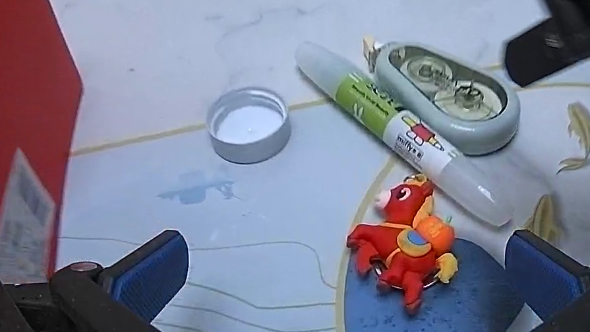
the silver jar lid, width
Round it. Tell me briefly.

Probably around 4cm.

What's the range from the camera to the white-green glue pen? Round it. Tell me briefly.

Roughly 25cm.

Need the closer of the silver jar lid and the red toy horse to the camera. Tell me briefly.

The red toy horse, I think.

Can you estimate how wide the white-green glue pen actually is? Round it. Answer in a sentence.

That'd be about 2cm.

